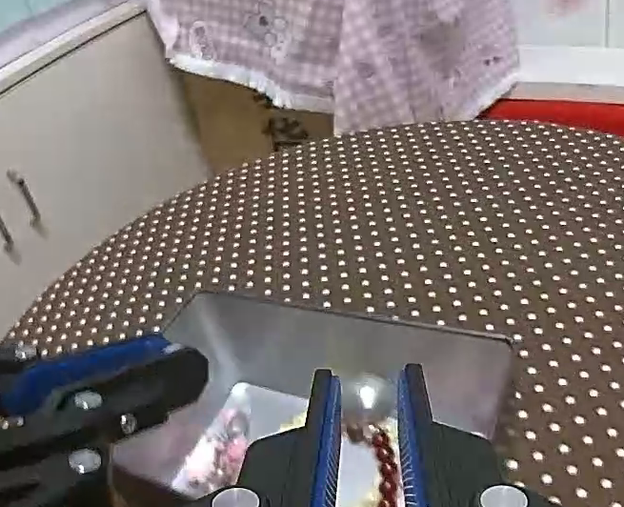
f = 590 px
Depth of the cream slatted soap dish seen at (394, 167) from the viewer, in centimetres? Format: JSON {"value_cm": null}
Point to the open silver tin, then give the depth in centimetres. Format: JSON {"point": [467, 368], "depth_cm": 21.9}
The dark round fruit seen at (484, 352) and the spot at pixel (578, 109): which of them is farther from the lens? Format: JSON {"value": null}
